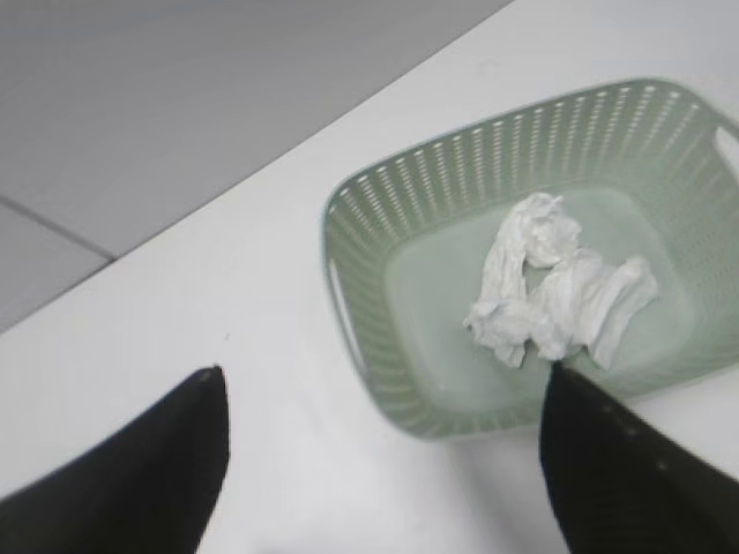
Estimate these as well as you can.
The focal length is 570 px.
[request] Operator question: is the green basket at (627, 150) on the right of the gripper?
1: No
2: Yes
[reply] 2: Yes
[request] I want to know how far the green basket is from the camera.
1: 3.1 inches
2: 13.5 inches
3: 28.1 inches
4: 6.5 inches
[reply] 2: 13.5 inches
